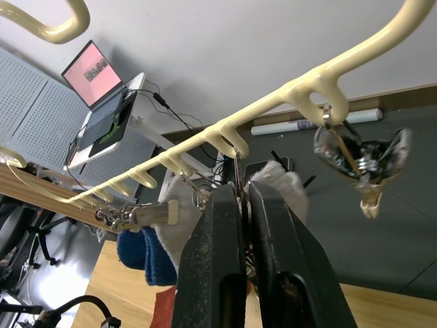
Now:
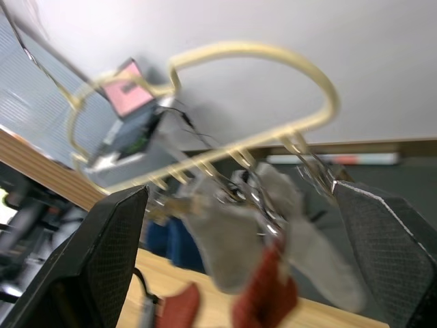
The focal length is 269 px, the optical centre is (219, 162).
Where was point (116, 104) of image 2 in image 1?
[82, 93]
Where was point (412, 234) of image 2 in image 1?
on the gripper
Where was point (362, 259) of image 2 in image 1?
on the gripper
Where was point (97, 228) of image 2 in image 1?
on the gripper
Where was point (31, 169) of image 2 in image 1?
out of view
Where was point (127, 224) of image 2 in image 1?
on the gripper
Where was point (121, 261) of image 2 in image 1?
on the gripper
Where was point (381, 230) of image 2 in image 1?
on the gripper
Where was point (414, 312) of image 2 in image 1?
on the gripper
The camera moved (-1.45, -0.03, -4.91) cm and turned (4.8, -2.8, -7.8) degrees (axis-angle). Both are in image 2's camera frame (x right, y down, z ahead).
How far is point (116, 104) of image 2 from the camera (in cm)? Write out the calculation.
Match in image 1: (82, 93)
Lens distortion: small
Corrected for the turn = (82, 93) rotated by (-4.8, 2.8, 7.8) degrees = (109, 102)
Parallax in x = 109 − 116 = -7 px, too small to triangulate
Depth by eye ≈ 137.3 cm
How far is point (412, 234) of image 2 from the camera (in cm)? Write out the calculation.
Match in image 1: it moves with the camera, so can't triangulate
Depth by eye ≈ 6.4 cm
